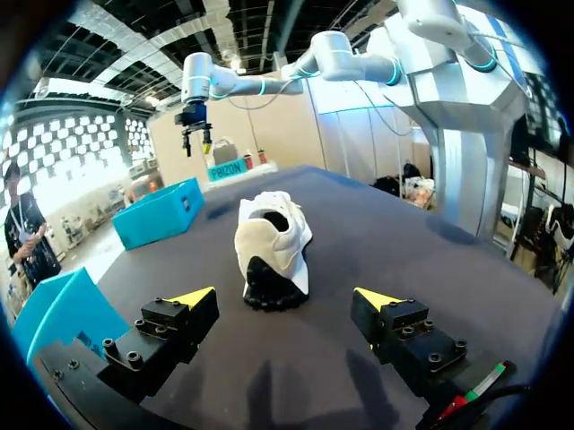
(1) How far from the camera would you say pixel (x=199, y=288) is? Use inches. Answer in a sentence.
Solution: The camera is separated from pixel (x=199, y=288) by 11.8 inches.
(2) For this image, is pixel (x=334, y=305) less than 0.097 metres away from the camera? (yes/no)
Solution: No.
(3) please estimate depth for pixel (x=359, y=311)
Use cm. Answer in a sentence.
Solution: From the lens, pixel (x=359, y=311) is about 9.7 centimetres away.
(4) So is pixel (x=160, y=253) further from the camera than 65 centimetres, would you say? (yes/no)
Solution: No.
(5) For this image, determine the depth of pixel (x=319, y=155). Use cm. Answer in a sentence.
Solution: Along the camera's viewing axis, pixel (x=319, y=155) is 231.5 centimetres out.
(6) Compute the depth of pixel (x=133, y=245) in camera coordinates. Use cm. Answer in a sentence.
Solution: Pixel (x=133, y=245) appears at a camera distance of 53.3 centimetres.
